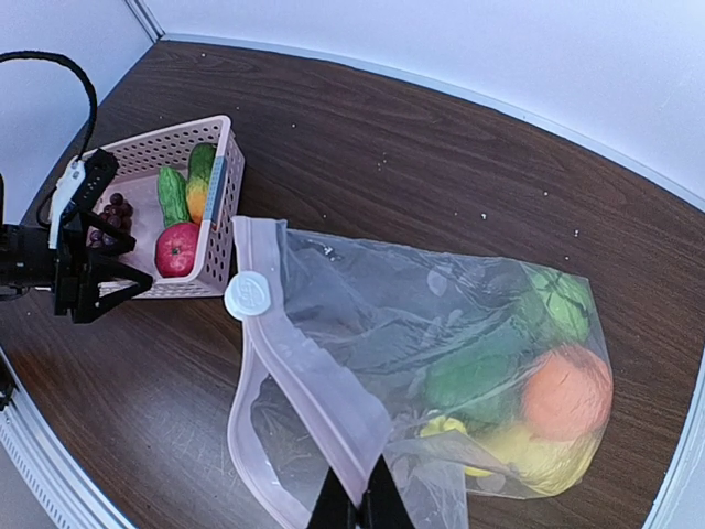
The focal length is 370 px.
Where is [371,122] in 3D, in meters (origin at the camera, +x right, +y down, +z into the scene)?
(0.018, -0.183, 0.468)

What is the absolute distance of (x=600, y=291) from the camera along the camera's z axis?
35.2cm

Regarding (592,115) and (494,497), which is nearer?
(494,497)

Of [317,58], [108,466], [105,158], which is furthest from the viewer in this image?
[317,58]

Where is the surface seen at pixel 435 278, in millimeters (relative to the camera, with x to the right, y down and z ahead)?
(80, 16, 378)

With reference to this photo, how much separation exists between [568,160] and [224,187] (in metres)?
0.421

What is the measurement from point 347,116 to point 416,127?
9.5cm

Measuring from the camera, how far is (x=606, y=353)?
1.079ft

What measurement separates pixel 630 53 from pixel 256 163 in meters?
0.481

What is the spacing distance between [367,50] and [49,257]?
0.492 m

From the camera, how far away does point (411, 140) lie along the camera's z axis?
1.475 ft

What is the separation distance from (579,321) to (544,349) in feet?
0.180

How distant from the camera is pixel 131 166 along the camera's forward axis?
1.565 ft

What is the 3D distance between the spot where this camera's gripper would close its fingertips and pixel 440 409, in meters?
0.251

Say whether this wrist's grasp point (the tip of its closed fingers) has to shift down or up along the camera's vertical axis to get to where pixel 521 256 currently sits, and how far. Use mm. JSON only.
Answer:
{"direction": "up", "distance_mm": 61}

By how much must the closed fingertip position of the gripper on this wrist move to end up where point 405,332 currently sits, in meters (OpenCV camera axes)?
(0.045, 0.013, 0.265)

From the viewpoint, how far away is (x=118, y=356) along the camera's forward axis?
0.409 metres

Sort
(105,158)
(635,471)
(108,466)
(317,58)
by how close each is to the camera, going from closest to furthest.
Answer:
1. (105,158)
2. (635,471)
3. (108,466)
4. (317,58)

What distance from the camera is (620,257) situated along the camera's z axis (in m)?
0.360

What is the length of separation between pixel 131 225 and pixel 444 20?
0.506m

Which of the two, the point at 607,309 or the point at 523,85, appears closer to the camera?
the point at 607,309

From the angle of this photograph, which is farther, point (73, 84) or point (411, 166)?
point (73, 84)

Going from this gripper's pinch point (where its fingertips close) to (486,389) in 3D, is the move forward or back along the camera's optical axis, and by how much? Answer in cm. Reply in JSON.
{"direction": "forward", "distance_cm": 22.9}

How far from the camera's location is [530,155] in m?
0.420

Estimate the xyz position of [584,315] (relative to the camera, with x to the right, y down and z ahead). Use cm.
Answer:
(23.8, 5.6, 34.1)

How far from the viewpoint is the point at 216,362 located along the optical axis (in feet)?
1.276

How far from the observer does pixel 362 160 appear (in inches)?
17.69
